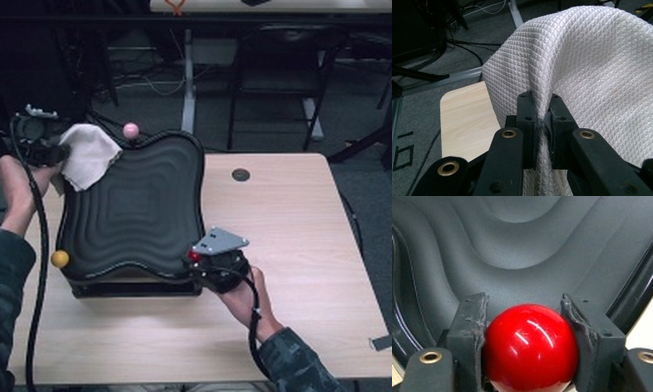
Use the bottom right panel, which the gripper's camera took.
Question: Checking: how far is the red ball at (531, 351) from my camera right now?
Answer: 8.1 centimeters.

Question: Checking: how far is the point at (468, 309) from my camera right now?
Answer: 9.0 centimeters.

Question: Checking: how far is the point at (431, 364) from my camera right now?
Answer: 6.4 centimeters.

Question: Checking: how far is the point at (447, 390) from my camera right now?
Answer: 5.6 centimeters.

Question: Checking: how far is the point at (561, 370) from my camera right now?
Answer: 8.3 centimeters.

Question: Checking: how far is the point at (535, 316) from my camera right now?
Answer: 8.8 centimeters.

